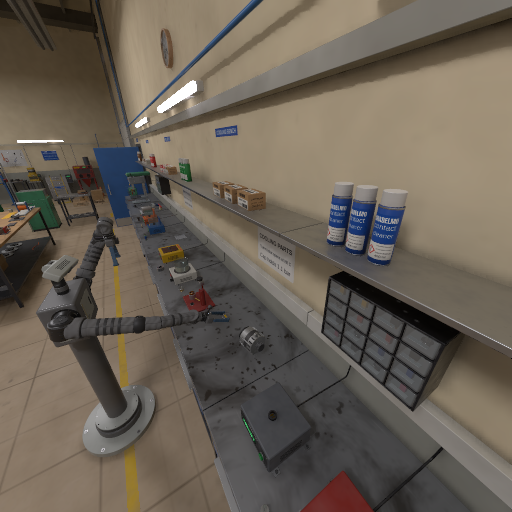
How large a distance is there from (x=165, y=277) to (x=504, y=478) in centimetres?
232.0

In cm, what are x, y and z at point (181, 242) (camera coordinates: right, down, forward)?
(-100.8, -18.3, 306.0)

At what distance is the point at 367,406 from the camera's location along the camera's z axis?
3.666ft

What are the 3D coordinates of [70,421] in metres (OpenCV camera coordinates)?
(-1.577, 1.407, 1.923)

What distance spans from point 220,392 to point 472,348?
42.66 inches

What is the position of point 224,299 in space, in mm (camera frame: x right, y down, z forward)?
(-267, 369, 1917)

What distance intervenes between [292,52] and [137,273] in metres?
4.094

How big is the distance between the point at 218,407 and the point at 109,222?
124.1 cm

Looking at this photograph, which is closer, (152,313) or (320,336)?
(320,336)

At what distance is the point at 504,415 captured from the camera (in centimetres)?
65.1

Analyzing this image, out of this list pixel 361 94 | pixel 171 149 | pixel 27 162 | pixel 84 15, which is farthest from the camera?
pixel 27 162

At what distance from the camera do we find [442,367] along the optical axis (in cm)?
69.2

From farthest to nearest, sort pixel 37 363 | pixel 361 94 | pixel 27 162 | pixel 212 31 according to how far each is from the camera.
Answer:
pixel 27 162
pixel 37 363
pixel 212 31
pixel 361 94

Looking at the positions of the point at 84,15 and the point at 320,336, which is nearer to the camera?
the point at 320,336

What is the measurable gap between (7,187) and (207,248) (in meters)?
11.829

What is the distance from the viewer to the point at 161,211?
14.838ft

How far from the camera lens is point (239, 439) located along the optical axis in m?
1.008

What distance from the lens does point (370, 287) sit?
822 mm

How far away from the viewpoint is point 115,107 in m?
9.780

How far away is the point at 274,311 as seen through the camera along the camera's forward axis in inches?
67.95

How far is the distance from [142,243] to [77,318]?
1.994 m

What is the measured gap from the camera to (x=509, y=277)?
0.571 m

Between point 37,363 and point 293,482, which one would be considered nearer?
point 293,482
